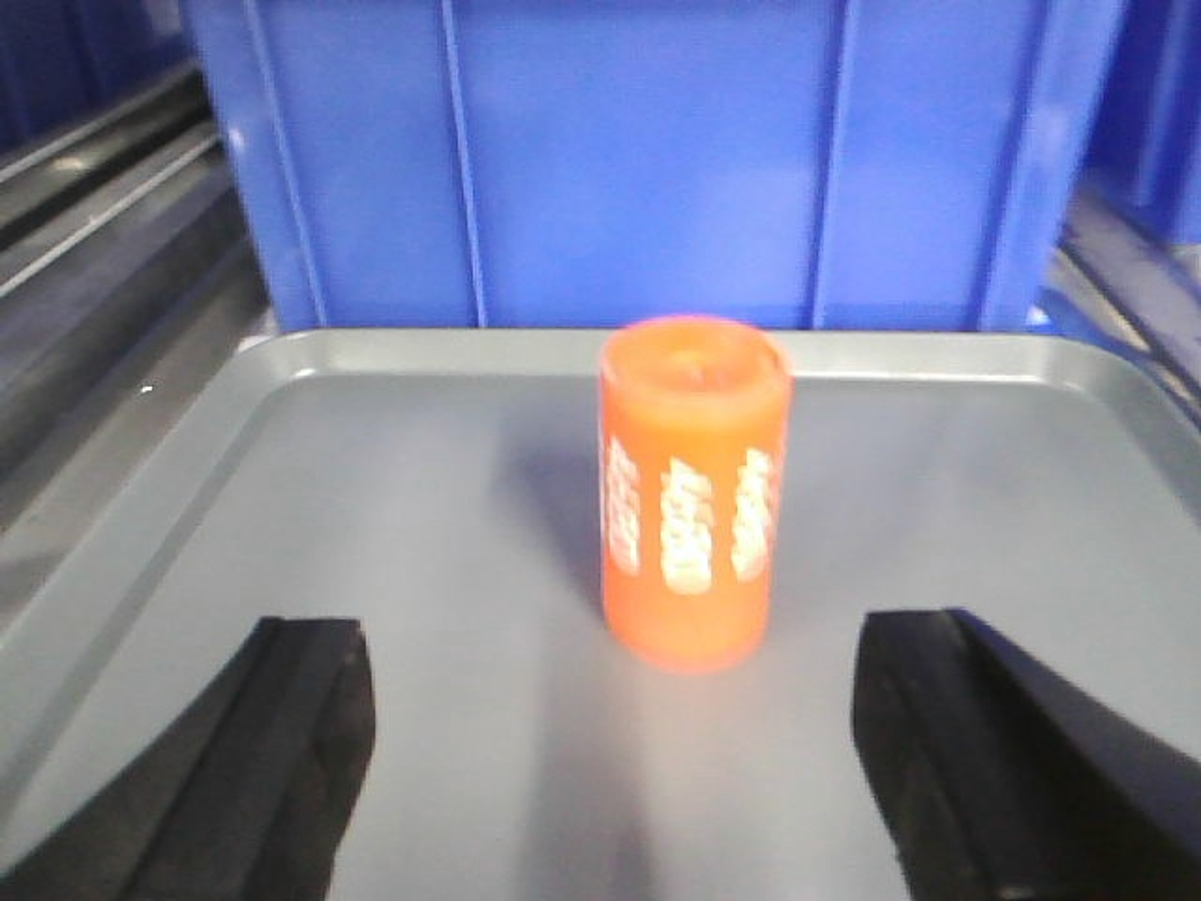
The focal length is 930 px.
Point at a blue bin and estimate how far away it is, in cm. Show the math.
Pixel: (790, 164)
Edge pixels: (235, 165), (1076, 165)
Size in the image = 1076 - 235 = 841 px
True size ≈ 31.6 cm
Distance from the camera = focal length × true size / size in the image = 930 × 31.6 / 841 = 34.9 cm
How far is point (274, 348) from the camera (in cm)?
37.7
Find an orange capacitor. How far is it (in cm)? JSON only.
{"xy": [695, 385], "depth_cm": 21.4}
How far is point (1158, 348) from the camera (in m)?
0.371
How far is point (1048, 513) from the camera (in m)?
0.307
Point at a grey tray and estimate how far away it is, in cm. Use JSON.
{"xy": [398, 479], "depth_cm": 32.7}
